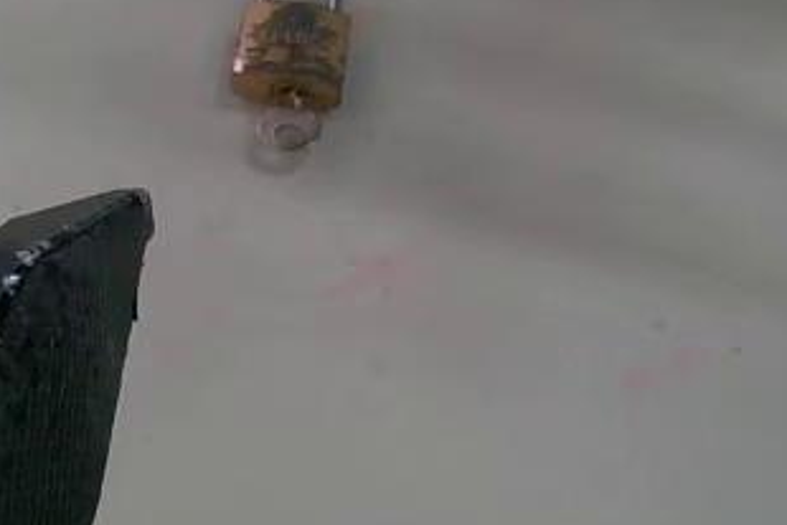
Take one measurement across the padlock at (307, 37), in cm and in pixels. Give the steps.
True span: about 2.1 cm
Edge pixels: (243, 27), (345, 44)
Span in pixels = sqrt((345 - 243)^2 + (44 - 27)^2) = 103 px
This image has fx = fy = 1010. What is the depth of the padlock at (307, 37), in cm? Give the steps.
Distance = focal length * true span / span in pixels = 1010 * 2.1 / 103 = 20.6 cm
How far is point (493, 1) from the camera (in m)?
0.234
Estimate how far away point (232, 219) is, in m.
0.184
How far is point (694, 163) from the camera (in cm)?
21.0
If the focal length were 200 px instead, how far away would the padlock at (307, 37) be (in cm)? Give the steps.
Distance = focal length * true span / span in pixels = 200 * 2.1 / 103 = 4.1 cm
